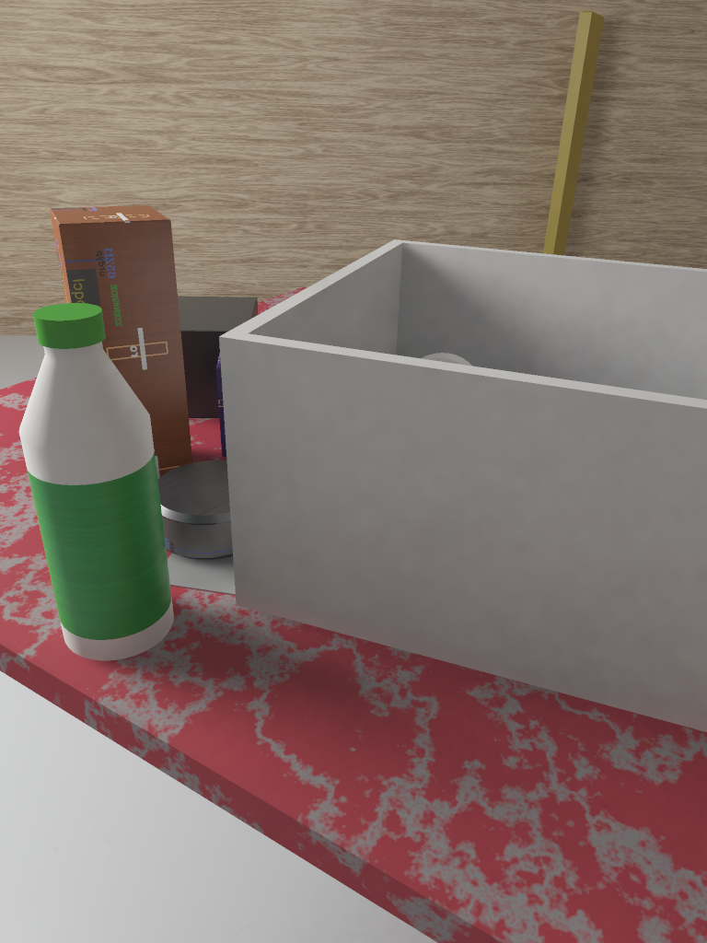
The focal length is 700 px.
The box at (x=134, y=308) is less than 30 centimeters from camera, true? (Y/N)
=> N
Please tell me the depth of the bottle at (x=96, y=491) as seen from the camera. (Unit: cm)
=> 33.7
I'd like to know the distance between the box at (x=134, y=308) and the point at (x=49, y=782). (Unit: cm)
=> 93.9
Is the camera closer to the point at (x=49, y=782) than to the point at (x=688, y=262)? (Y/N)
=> Y
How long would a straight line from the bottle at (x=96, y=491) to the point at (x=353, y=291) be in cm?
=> 24.2
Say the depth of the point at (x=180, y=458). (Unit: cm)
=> 54.6
